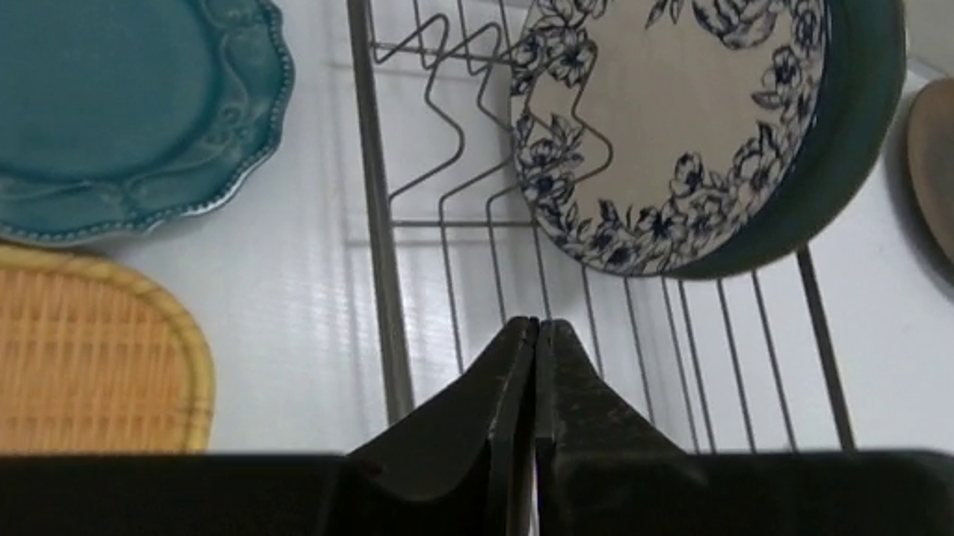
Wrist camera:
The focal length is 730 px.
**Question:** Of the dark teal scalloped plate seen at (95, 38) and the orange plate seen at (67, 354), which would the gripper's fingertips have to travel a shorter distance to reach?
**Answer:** orange plate

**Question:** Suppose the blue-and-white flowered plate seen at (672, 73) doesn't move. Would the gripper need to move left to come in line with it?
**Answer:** nope

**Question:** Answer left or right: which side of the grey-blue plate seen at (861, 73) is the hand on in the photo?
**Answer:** left

